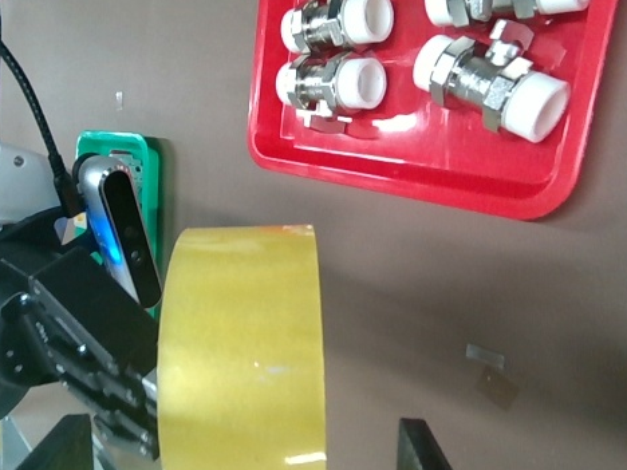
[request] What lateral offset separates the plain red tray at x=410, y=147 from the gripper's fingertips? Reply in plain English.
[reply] Laterally, the plain red tray at x=410, y=147 lies away from the gripper tips by 11.8 centimeters to the right.
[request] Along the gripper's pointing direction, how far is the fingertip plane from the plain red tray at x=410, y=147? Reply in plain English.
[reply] Only counting the approach direction, the plain red tray at x=410, y=147 is forward of the fingertip plane by 28.1 centimeters.
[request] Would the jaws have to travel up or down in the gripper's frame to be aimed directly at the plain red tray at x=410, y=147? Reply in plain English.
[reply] In the tool frame, the vertical direction toward the plain red tray at x=410, y=147 is up.
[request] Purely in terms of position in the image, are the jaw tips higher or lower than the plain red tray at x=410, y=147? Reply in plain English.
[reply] In the image, the jaw tips appear lower than the plain red tray at x=410, y=147.
